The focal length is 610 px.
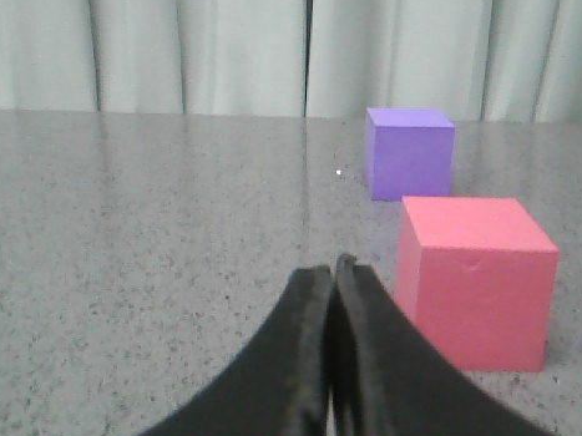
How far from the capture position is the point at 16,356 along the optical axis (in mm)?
290

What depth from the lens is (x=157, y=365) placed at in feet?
0.93

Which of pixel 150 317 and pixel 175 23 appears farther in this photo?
pixel 175 23

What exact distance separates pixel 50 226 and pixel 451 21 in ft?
1.57

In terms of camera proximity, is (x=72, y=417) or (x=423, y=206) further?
(x=423, y=206)

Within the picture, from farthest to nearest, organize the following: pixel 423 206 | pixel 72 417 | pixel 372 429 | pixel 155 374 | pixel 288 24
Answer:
pixel 288 24
pixel 423 206
pixel 155 374
pixel 72 417
pixel 372 429

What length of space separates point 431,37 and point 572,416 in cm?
51.9

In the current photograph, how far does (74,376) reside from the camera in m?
0.28

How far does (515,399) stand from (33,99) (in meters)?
0.64

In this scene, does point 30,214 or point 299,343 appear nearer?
point 299,343

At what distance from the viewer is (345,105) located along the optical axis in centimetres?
72.3

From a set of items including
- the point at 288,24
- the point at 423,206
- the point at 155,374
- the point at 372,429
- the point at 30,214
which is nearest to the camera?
the point at 372,429

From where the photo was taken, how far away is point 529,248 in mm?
256

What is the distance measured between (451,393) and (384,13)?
0.67 m

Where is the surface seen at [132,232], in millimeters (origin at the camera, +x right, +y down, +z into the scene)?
(-103, 9, 412)

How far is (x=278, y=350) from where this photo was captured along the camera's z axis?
0.288 feet

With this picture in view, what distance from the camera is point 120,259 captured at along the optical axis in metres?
0.38

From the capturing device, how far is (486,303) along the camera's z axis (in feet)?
0.87

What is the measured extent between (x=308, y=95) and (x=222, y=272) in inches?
15.75

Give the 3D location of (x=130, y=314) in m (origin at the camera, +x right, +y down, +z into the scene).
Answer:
(-0.081, 0.048, 0.321)

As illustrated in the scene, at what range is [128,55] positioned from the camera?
702 mm

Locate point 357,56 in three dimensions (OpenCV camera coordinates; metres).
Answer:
(0.077, -0.190, 0.703)

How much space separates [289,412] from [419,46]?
670 mm
